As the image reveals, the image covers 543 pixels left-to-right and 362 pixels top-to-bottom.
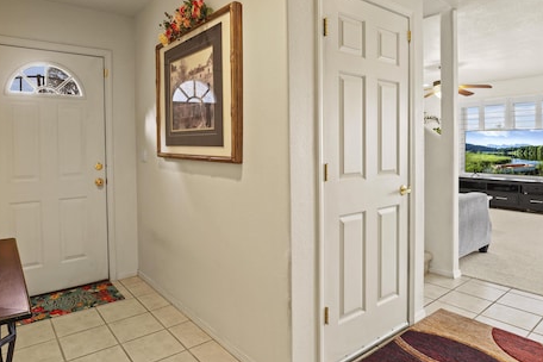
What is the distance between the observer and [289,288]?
1.87m

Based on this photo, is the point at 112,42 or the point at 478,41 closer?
the point at 112,42

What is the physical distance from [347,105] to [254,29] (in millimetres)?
668

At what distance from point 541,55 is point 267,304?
221 inches

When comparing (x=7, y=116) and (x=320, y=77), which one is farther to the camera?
(x=7, y=116)

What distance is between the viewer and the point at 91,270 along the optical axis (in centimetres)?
331

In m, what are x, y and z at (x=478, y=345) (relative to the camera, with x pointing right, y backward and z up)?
(1.27, -2.44, -1.01)

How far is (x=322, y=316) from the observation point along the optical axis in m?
2.02

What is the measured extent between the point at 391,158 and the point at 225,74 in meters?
1.18

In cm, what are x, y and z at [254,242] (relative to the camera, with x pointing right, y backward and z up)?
(-10, -206, -33)

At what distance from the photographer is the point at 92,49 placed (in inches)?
123

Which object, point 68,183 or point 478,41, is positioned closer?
point 68,183

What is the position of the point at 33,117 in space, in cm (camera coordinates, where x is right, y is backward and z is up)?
(-199, -290, 53)

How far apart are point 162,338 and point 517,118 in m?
7.45

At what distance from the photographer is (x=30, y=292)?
3.03 metres

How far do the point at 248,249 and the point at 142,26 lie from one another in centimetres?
233

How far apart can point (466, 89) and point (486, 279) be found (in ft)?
13.4

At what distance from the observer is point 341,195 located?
2.09m

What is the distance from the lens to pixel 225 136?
2146 mm

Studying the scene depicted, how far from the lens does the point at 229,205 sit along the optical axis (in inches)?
87.1

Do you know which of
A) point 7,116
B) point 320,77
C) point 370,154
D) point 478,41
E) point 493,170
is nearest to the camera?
point 320,77

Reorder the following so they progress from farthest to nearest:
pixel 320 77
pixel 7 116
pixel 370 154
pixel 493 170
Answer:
pixel 493 170 > pixel 7 116 > pixel 370 154 > pixel 320 77

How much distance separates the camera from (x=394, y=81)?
2.35 metres
